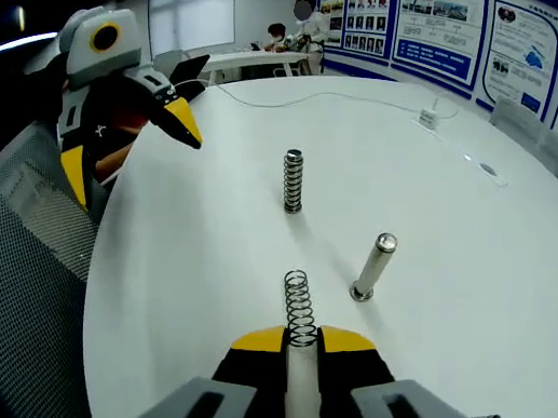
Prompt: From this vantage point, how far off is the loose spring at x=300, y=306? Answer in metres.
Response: ~0.141 metres

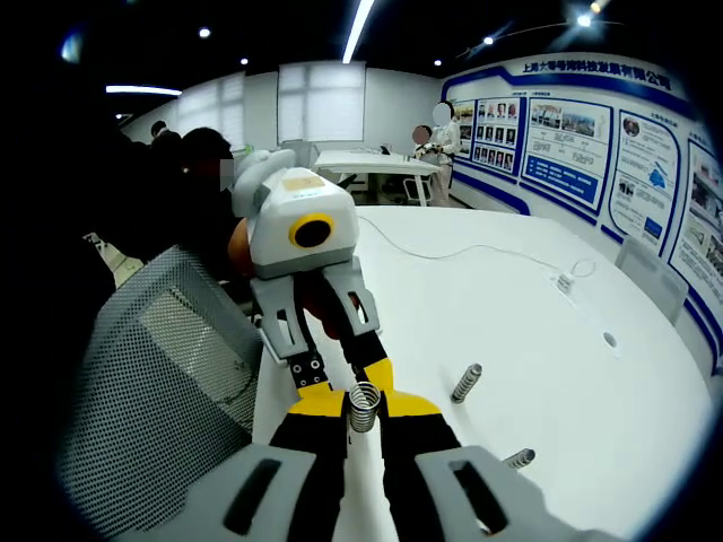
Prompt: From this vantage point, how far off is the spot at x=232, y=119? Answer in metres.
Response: ~3.279 metres

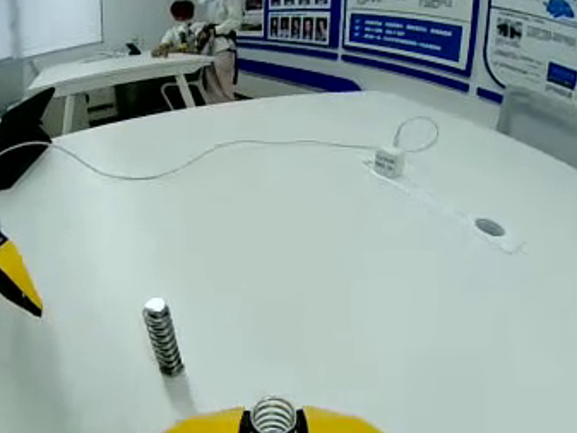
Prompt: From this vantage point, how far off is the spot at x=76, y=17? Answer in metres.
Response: ~3.331 metres

